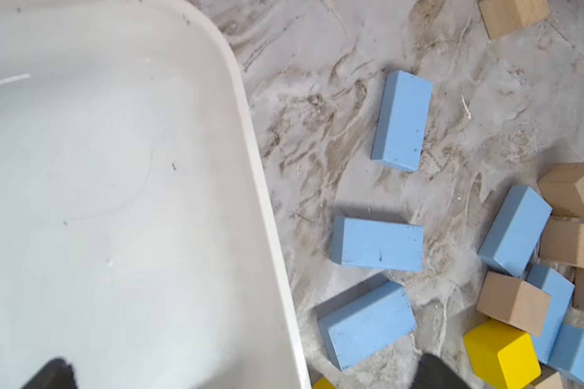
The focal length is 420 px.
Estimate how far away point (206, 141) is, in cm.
25.9
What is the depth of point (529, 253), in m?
0.31
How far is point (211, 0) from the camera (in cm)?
27.1
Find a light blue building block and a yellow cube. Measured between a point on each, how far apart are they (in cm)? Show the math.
Light blue building block: at (517, 228), depth ≈ 30.9 cm
Yellow cube: at (500, 346), depth ≈ 28.5 cm
Gap across the image ≈ 7.4 cm
Depth gap = 30.9 - 28.5 = 2.4 cm
Straight-line distance = sqrt(gap across the image^2 + depth gap^2) = sqrt(7.4^2 + 2.4^2) = 7.8 cm
